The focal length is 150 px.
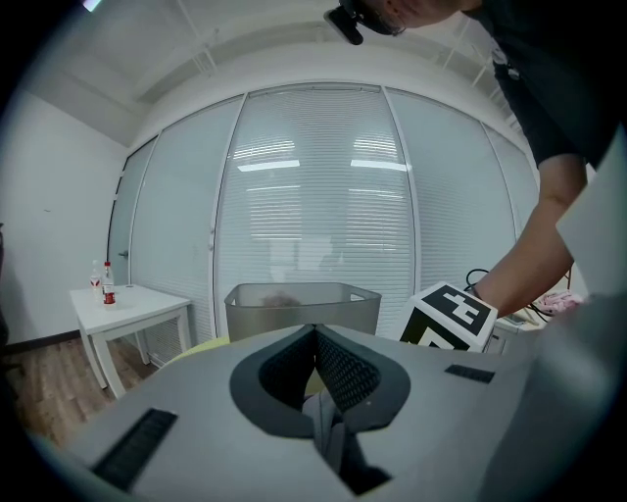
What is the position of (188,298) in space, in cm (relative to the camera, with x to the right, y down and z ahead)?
(-79.1, 29.2, 74.3)

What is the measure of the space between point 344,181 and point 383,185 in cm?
21.1

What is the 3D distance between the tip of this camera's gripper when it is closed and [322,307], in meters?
0.160

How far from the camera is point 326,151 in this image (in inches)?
29.15

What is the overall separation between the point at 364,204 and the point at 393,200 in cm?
15.9

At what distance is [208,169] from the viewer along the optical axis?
786 millimetres

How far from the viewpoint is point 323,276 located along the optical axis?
2.321 ft

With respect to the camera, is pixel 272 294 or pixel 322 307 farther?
pixel 272 294

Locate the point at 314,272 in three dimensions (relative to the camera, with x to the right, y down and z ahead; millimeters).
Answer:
(3, 97, 712)

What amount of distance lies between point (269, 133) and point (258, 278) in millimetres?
902

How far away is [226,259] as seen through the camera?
75.4 cm

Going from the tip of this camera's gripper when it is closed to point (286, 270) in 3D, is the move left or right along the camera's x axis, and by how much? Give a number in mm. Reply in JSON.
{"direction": "left", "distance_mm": 146}

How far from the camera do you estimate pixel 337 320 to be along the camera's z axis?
0.274 meters

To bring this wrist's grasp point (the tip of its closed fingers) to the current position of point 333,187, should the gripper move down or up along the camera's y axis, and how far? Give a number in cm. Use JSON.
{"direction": "up", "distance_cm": 38.8}

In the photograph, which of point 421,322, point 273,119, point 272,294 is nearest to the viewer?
point 421,322

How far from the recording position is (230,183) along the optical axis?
77.8 cm

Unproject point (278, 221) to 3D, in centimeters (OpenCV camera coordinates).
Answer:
(-18.4, -16.1, 74.2)

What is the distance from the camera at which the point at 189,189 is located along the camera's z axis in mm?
789

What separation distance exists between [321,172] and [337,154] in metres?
0.147

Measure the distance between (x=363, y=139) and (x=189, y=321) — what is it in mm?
1556

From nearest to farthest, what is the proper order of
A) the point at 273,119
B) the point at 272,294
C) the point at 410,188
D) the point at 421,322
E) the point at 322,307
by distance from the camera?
the point at 421,322 → the point at 322,307 → the point at 272,294 → the point at 410,188 → the point at 273,119

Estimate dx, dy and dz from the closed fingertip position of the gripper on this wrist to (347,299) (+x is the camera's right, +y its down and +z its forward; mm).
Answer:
(105, 110, 379)

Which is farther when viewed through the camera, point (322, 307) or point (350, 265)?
point (350, 265)

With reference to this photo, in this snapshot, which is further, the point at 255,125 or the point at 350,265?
the point at 255,125

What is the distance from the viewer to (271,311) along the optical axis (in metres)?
0.234

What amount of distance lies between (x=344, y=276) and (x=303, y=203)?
1.375 ft

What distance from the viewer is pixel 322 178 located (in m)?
0.733
